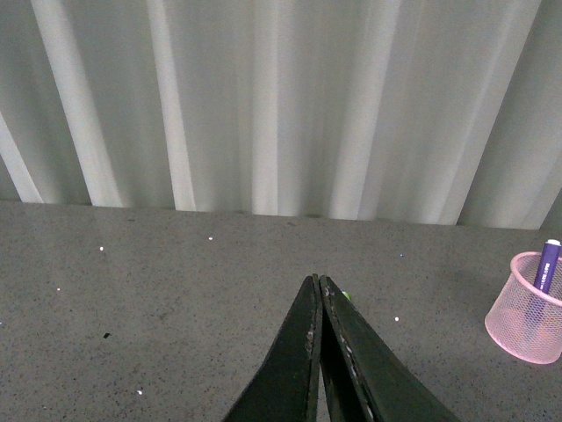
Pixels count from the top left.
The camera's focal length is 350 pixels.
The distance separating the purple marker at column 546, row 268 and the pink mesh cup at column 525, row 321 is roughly 2.7 inches.
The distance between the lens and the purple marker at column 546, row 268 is 15.4 inches.
